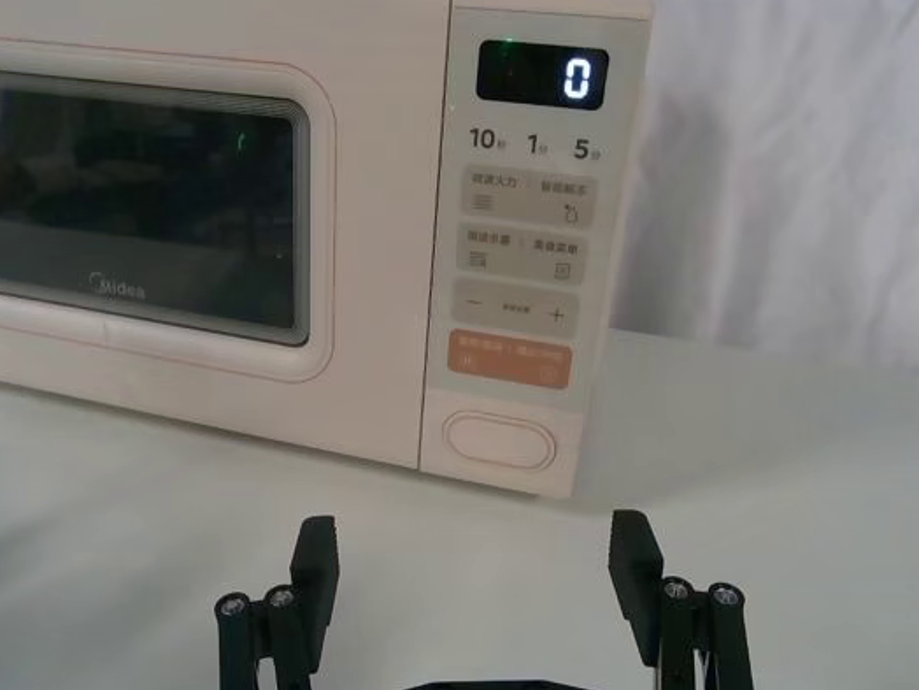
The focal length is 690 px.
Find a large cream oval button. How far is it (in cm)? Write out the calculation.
Position in the image: (495, 439)
Endpoints: (443, 430), (555, 450)
Apparent size = sqrt((555 - 443)^2 + (450 - 430)^2) = 114 px
True size: about 5.7 cm
Depth = focal length * true size / apparent size = 690 * 5.7 / 114 = 34.5 cm
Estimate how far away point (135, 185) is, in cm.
35.1
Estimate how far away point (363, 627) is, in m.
0.289
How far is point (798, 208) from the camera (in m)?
0.603
